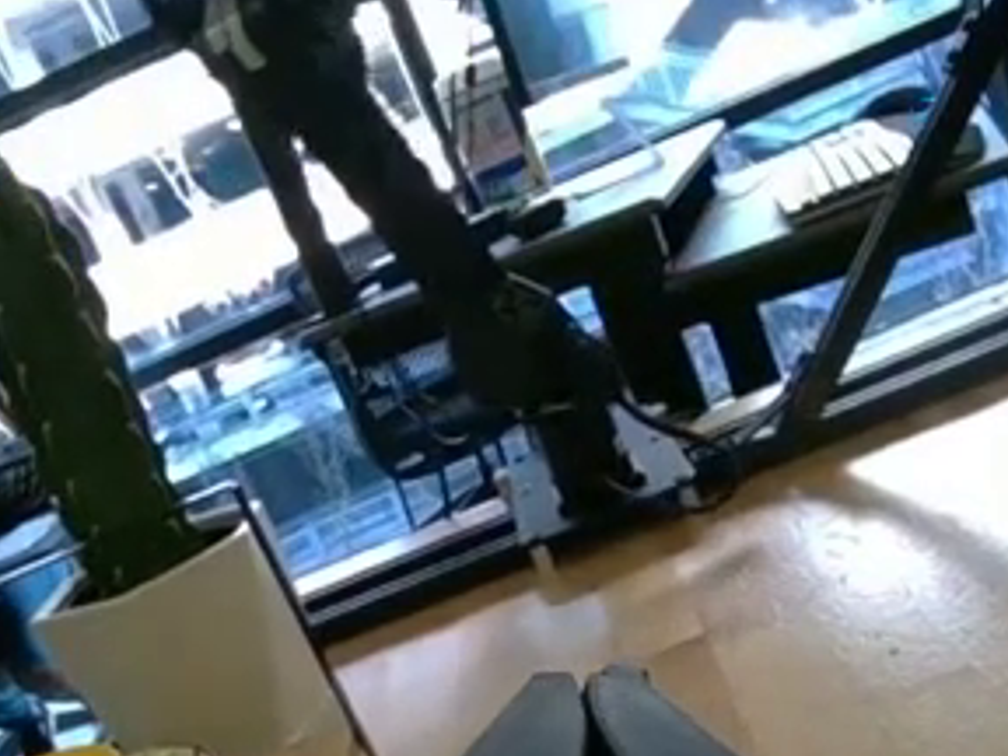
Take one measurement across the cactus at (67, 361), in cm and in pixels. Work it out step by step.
Actual size ≈ 6.0 cm
Edge pixels: (4, 388), (114, 341)
Size in pixels = sqrt((114 - 4)^2 + (388 - 341)^2) = 120 px
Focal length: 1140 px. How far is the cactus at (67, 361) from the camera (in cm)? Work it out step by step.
Distance = focal length * actual size / size in pixels = 1140 * 6.0 / 120 = 57.0 cm
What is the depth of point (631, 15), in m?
3.149
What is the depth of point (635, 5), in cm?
314.4
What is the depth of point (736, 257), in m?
1.139
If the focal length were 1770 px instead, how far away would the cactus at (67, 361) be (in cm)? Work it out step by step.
Distance = focal length * actual size / size in pixels = 1770 * 6.0 / 120 = 88.5 cm
